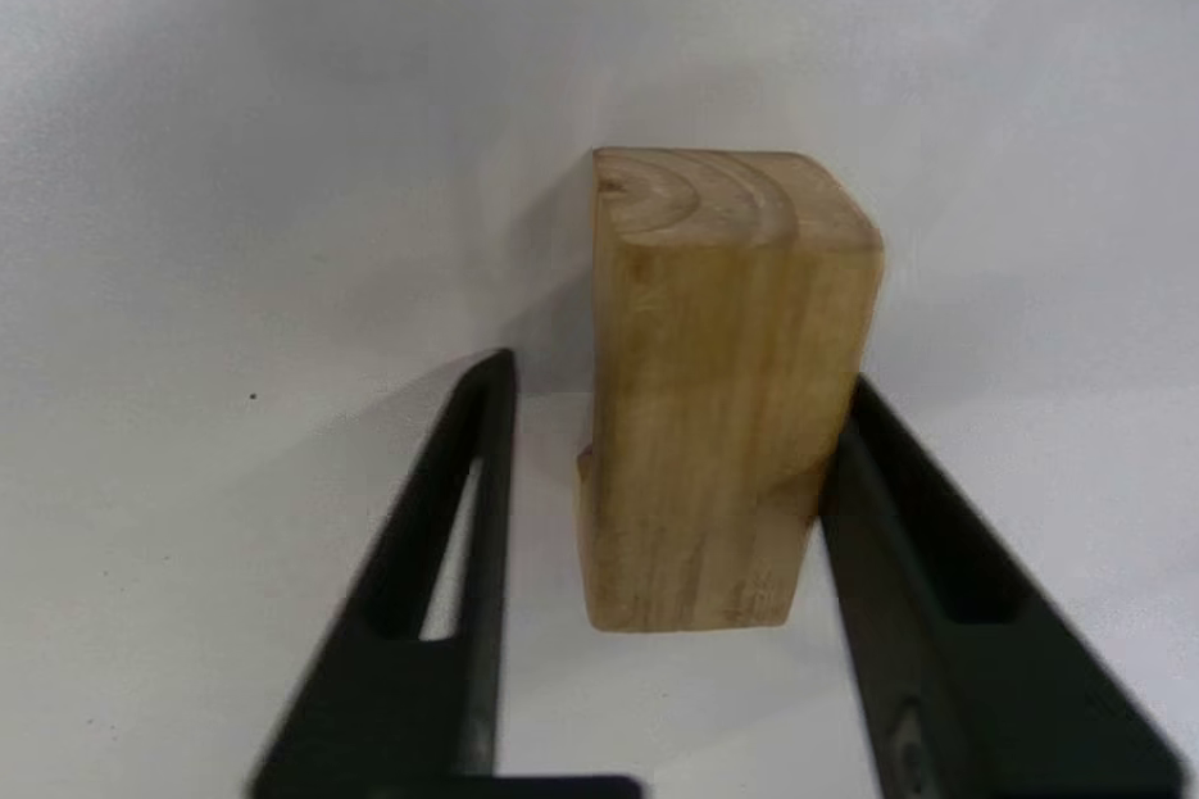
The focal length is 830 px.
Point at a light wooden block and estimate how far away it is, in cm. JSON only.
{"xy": [737, 257], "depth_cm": 8.0}
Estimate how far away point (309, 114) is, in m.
0.103
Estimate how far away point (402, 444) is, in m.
0.134
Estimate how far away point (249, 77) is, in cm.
10.0
